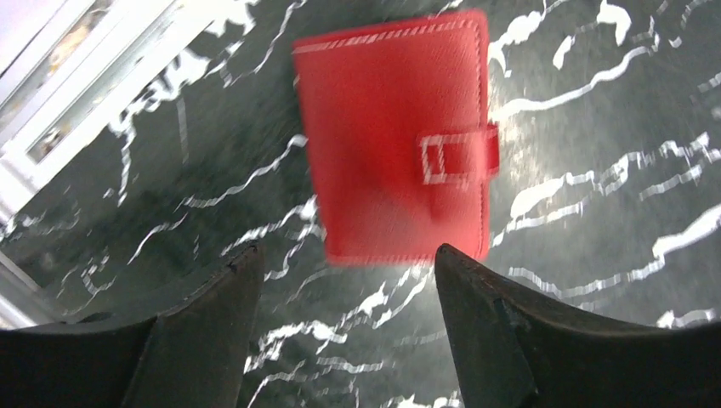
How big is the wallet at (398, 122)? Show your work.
Actual span ~ 10.1 cm
Opposite edges: (388, 23), (414, 261)
Apparent span = sqrt((414 - 388)**2 + (261 - 23)**2) = 239 px
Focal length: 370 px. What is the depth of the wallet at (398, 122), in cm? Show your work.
Distance from the camera = focal length * actual span / apparent span = 370 * 10.1 / 239 = 15.6 cm
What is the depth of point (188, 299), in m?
0.088
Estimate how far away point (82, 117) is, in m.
0.182
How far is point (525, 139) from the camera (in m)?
0.163
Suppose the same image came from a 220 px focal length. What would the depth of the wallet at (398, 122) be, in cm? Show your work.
Distance from the camera = focal length * actual span / apparent span = 220 * 10.1 / 239 = 9.3 cm
